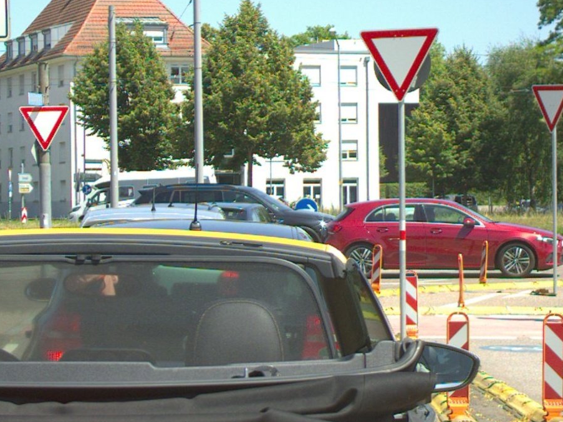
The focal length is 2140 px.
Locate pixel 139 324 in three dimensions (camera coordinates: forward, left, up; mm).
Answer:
(4631, 308, -245)

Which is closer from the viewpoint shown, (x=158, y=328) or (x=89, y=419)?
(x=89, y=419)

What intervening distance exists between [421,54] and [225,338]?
672 inches

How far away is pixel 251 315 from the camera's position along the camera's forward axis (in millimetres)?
4637

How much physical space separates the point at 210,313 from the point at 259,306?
109 mm

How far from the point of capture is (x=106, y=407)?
3.79 meters

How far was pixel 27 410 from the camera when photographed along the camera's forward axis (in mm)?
3735

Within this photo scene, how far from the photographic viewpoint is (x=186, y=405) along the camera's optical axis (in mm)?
3861

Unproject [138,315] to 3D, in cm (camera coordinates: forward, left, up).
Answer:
(463, 31, -23)

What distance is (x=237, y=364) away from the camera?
463 centimetres

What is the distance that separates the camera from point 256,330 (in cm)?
463

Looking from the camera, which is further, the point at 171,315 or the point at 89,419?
the point at 171,315

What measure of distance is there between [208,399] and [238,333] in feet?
2.66

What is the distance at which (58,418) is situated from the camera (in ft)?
12.3

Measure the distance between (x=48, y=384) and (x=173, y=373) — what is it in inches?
10.7

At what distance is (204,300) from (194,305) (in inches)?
1.1

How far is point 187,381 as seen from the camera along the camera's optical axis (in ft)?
15.2

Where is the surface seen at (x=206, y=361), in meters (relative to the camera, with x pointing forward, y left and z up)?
(4.59, 0.16, -0.32)

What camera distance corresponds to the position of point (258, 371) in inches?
183

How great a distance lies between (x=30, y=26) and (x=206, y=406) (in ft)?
80.0
